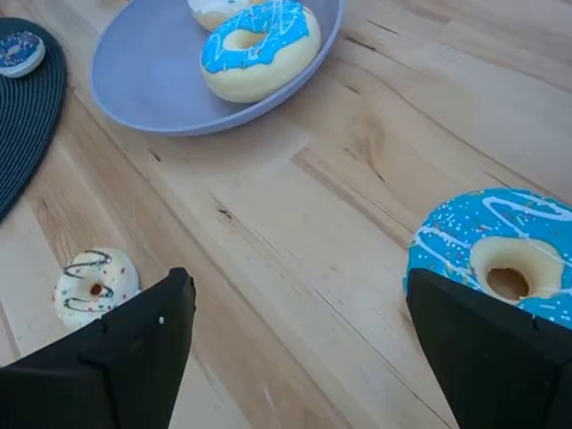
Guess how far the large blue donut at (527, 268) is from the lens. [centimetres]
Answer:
16.4 cm.
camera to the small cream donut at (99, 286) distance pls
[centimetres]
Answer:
21.1 cm.
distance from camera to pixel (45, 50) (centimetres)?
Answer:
36.0 cm.
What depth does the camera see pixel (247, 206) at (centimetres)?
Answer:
23.1 cm.
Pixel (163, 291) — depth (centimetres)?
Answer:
8.9 cm.
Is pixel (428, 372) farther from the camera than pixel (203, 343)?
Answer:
No.
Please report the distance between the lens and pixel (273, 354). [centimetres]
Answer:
18.6 cm.
